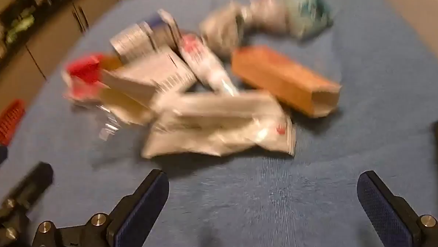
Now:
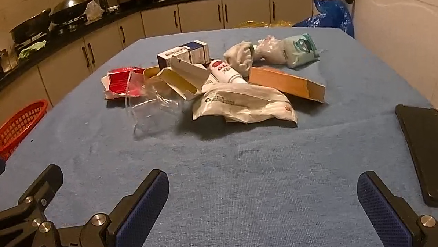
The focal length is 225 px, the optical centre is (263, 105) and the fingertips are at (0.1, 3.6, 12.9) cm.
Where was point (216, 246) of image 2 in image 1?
out of view
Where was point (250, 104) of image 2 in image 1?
[225, 123]
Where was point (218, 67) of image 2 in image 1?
[191, 54]
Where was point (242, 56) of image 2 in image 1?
[225, 34]
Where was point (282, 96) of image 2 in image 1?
[273, 105]
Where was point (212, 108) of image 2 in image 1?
[165, 144]
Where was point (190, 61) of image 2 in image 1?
[152, 49]
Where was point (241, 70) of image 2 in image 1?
[224, 53]
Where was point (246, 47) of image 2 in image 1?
[230, 21]
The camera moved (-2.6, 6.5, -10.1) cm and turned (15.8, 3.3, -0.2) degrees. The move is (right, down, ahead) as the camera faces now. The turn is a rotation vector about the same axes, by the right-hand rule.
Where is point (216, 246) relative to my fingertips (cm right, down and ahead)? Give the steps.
In image 1: out of view, so can't triangulate
Depth ≈ 13.6 cm
Right of the camera ≈ -3.3 cm
Down from the camera ≈ 10.1 cm
From the fingertips = (right, down, depth) - fingertips = (-3.3, 10.1, 13.6) - (0.1, 3.6, 12.9) = (-3.4, 6.5, 0.7) cm
Between the fingers? no
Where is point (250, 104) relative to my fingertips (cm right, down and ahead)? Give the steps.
In image 1: (225, 123)
Lens distortion: small
With the camera's turn undone = (225, 123) rotated by (-15.8, -3.3, 0.2) degrees = (208, 189)
Parallax in y = 189 - 104 = 85 px
Pixels from centre = 189 - 105 = 84 px
Depth = (focal length · move down - pixels from centre · move ahead) / parallax = (225 · 6.5 - 84 · (-10.1)) / 85 = (1462.5 - (-848.4)) / 85 = 2310.9 / 85 = 27.2 cm
Right of the camera = (x - centre x) · depth / focal length = (250 - 263) · 27.2 / 225 = -1.6 cm
Down from the camera = (y - centre y) · depth / focal length = (104 - 105) · 27.2 / 225 = -0.1 cm
From the fingertips = (right, down, depth) - fingertips = (-1.6, -0.1, 27.2) - (0.1, 3.6, 12.9) = (-1.7, -3.7, 14.3) cm
Between the fingers? no
